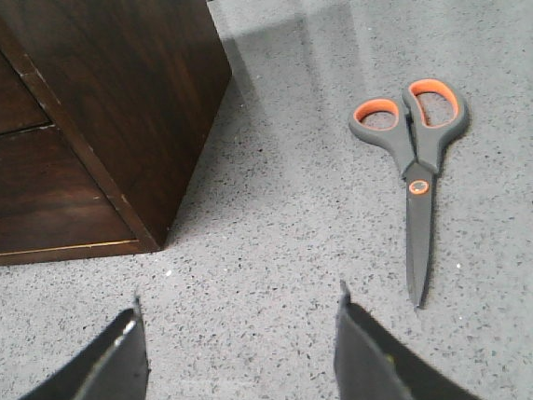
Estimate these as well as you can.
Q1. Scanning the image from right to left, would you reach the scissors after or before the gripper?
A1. before

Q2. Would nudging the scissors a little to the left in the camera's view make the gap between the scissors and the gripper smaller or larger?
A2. smaller

